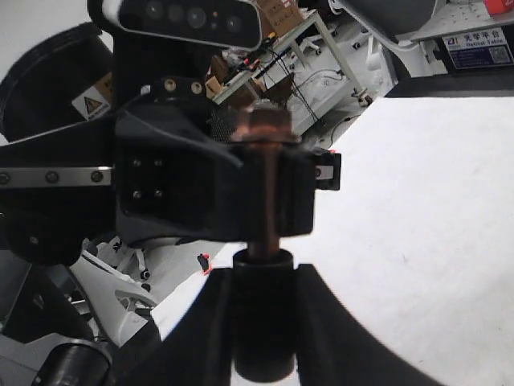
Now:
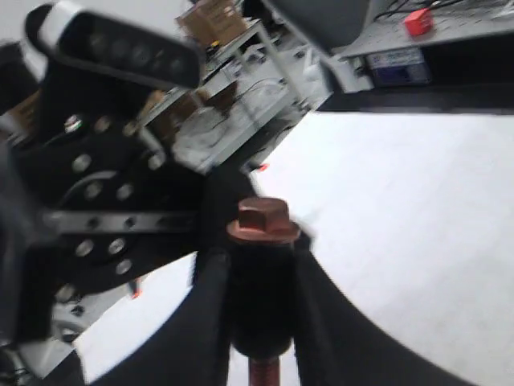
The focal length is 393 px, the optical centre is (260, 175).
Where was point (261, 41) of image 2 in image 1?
[317, 32]
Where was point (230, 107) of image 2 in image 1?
[286, 98]
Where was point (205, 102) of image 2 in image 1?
[261, 94]
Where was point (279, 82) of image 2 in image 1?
[337, 73]
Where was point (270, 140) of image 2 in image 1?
[327, 132]
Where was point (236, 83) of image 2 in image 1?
[292, 75]
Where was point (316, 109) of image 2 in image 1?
[384, 96]
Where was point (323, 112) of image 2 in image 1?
[392, 98]
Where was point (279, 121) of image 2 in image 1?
[337, 113]
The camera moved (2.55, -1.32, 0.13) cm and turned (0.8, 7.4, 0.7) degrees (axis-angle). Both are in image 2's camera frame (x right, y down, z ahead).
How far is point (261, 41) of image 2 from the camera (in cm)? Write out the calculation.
In image 1: (317, 32)
Lens distortion: small
Without the rotation = (317, 32) rotated by (-0.8, -7.4, -0.7) degrees = (264, 39)
Disparity in x = 264 − 261 = 3 px, too small to triangulate
Depth by eye ≈ 228.2 cm
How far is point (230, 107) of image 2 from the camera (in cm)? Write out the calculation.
In image 1: (286, 98)
Lens distortion: small
Without the rotation = (286, 98) rotated by (-0.8, -7.4, -0.7) degrees = (234, 104)
Disparity in x = 234 − 230 = 4 px, too small to triangulate
Depth by eye ≈ 253.3 cm
